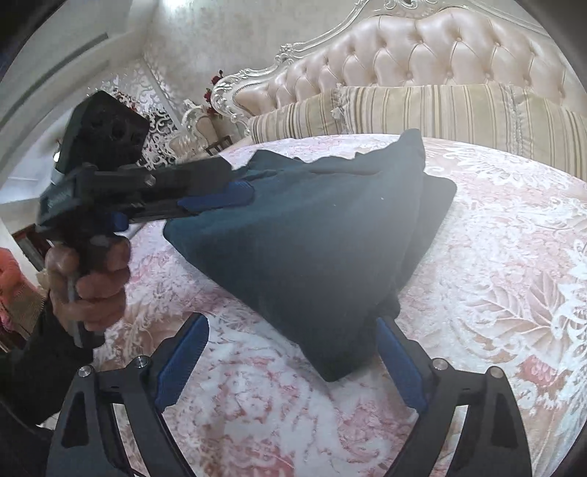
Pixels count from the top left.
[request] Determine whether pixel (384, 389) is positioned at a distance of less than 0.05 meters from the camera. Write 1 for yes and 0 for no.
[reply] 0
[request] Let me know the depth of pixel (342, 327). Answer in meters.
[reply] 0.114
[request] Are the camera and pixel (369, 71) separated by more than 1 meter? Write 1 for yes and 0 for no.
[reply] 0
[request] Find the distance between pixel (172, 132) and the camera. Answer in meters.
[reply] 2.329
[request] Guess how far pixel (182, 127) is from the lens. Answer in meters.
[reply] 1.488
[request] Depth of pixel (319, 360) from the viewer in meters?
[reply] 0.115
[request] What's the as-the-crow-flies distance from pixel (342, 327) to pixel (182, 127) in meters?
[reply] 1.960
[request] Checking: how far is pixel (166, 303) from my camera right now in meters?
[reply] 0.247
